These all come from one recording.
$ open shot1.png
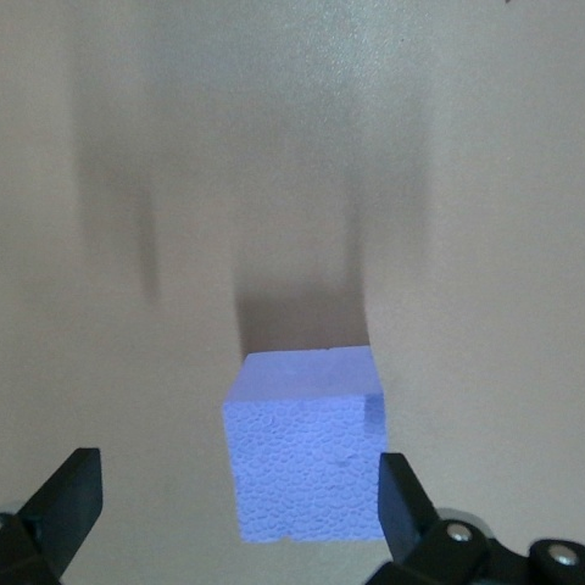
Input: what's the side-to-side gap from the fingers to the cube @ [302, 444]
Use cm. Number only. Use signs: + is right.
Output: 2.2
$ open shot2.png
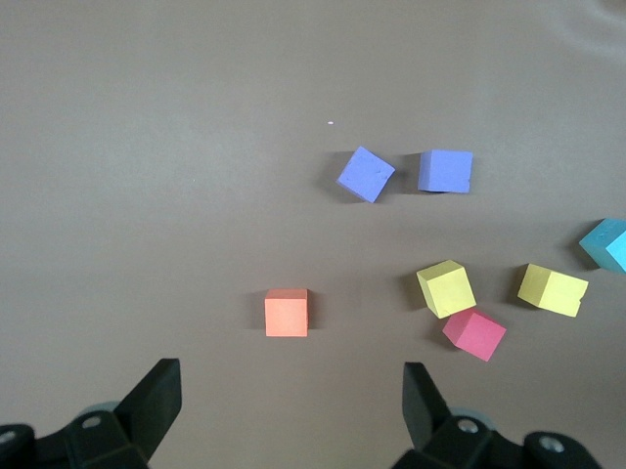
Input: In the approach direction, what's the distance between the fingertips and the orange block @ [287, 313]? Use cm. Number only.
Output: 40.1
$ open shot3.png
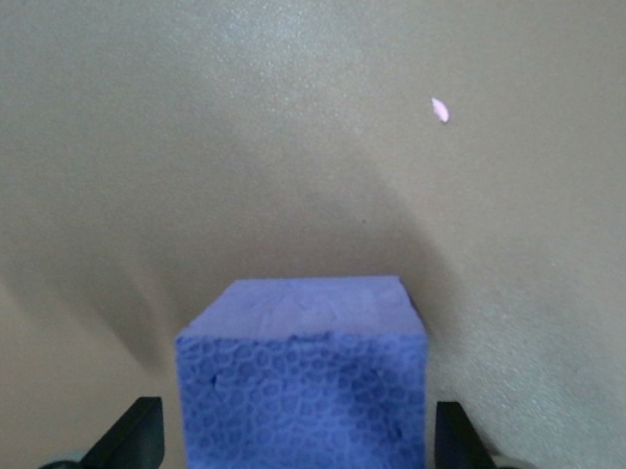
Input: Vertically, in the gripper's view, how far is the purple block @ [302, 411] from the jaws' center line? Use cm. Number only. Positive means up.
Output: 2.8
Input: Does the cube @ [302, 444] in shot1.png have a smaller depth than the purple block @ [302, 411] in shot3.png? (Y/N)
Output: N
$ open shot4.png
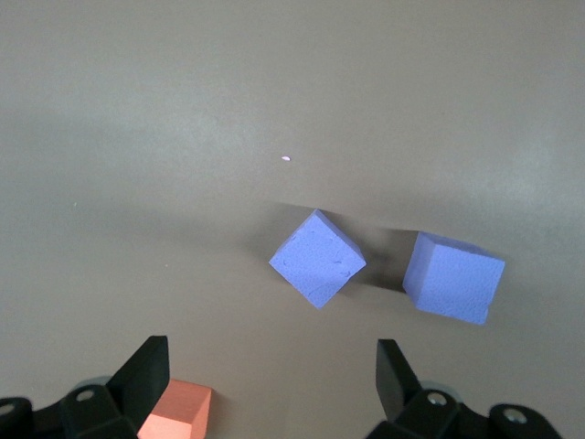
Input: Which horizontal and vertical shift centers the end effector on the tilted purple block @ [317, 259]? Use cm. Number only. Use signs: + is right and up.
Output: (2.9, 1.9)
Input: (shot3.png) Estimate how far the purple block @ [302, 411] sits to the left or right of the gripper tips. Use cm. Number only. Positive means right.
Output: 0.4
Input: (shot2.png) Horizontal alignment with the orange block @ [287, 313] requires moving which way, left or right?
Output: left
